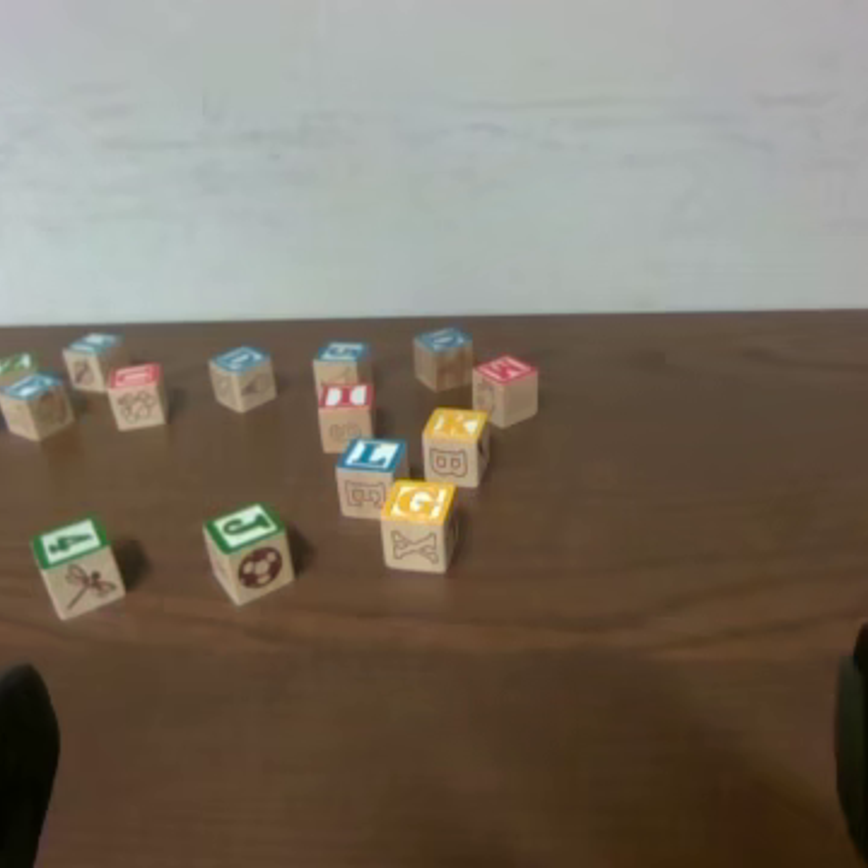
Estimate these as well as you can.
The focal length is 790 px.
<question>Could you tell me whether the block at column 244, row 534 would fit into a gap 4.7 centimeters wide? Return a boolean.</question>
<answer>true</answer>
